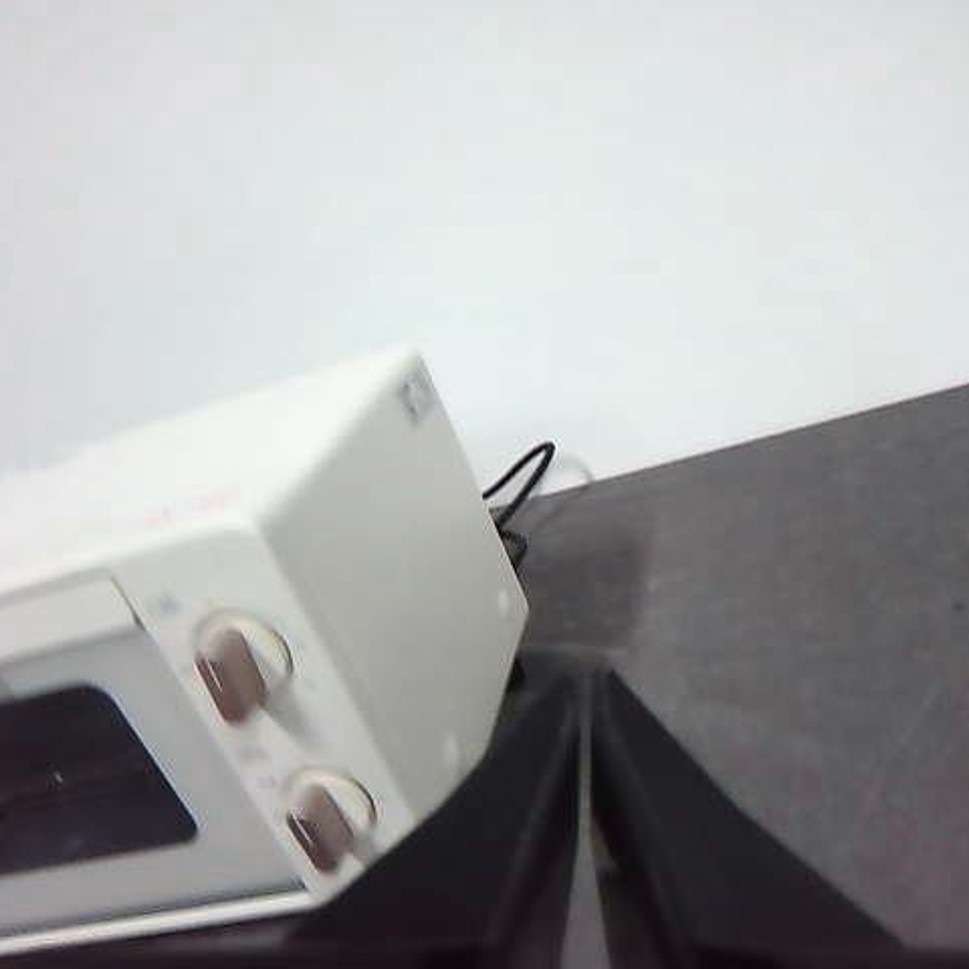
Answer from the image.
(1) How deep is the steamer at 221,669 relative to the fingertips, in the gripper's pointing direction?
A. 82 millimeters B. 172 millimeters
Solution: B
